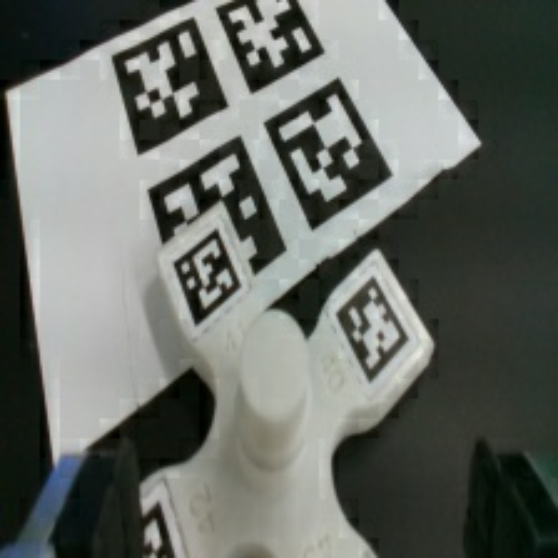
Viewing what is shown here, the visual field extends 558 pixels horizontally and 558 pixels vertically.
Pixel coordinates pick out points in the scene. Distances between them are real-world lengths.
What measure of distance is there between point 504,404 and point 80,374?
16.4 cm

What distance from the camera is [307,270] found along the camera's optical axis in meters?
0.173

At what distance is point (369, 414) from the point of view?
0.463 feet

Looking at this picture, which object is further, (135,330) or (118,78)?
(118,78)

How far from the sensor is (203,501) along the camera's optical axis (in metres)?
0.125

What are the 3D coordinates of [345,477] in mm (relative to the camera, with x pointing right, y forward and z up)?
(22, 141, -41)

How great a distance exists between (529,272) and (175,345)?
6.14 inches

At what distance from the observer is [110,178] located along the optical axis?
188 mm

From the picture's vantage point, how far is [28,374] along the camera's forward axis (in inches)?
5.94

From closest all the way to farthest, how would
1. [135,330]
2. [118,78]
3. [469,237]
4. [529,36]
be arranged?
[135,330]
[469,237]
[118,78]
[529,36]

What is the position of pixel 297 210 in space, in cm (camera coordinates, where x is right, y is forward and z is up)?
(0.7, 18.5, 1.7)

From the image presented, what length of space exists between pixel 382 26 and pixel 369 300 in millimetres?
127

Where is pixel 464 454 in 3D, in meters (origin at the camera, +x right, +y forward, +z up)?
(0.067, 0.146, -0.038)

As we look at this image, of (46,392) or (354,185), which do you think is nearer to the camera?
(46,392)

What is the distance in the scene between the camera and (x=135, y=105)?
0.678 feet

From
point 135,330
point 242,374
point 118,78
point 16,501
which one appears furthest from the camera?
point 118,78

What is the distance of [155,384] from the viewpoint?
0.151m

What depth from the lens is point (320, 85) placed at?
0.218 m

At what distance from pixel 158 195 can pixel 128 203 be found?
13mm

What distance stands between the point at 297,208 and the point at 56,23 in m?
0.159

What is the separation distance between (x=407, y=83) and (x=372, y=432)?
0.125 m

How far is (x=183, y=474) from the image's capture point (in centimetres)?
12.8

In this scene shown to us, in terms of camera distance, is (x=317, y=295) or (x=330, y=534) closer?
(x=330, y=534)
